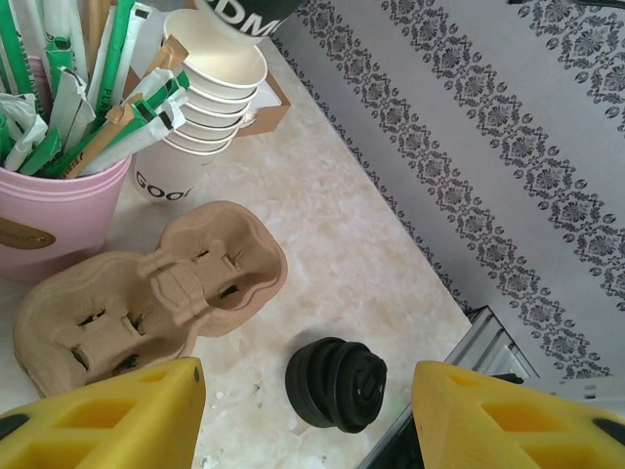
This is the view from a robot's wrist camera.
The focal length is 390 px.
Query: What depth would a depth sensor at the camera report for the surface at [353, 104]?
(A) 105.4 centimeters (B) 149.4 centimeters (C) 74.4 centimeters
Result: C
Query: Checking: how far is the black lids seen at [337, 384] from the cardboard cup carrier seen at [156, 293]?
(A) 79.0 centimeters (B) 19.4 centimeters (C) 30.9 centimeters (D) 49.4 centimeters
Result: B
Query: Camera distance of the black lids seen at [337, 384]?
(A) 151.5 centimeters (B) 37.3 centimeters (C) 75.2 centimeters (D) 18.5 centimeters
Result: B
